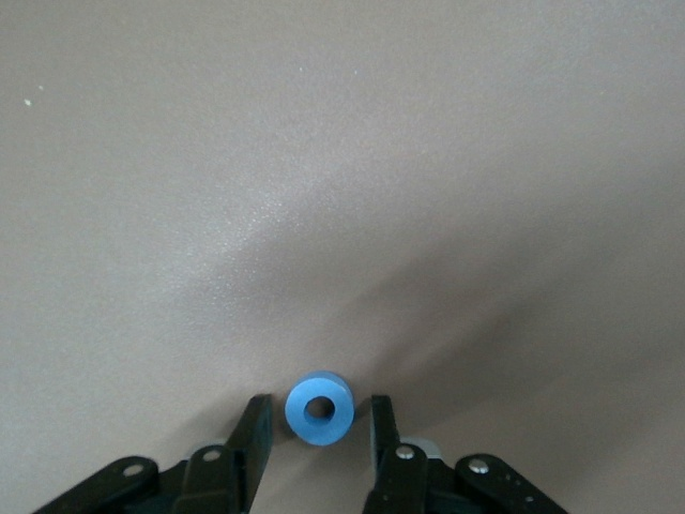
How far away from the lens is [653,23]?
0.504 feet

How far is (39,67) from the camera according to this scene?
5.99 inches

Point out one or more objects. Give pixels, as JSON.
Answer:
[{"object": "blue ring-shaped foam letter", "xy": [321, 408]}]

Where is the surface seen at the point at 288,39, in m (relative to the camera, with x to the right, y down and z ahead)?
(-0.021, -0.082, 0.153)

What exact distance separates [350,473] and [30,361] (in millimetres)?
129

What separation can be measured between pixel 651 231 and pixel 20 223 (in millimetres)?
238

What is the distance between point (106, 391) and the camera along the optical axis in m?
0.16

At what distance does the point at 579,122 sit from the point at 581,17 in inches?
1.53

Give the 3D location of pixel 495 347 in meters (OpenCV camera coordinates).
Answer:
(0.057, 0.033, 0.157)

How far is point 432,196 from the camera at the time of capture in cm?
15.5

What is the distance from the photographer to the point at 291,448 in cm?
15.8

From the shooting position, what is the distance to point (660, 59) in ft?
0.51

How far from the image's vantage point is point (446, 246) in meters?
0.16

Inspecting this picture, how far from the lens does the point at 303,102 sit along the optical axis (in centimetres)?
15.4

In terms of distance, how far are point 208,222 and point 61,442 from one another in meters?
0.10
